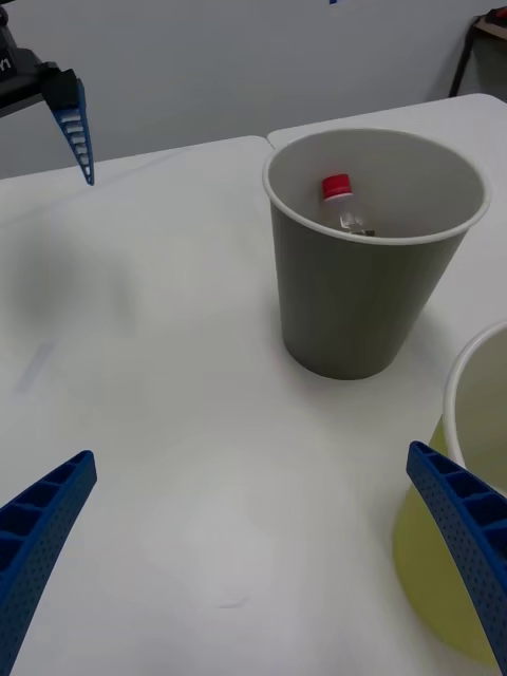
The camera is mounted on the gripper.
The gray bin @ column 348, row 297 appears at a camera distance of fifteen inches.
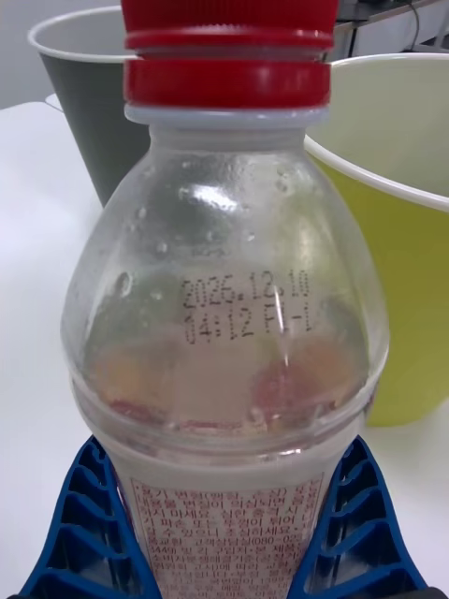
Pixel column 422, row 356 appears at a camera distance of nine inches.
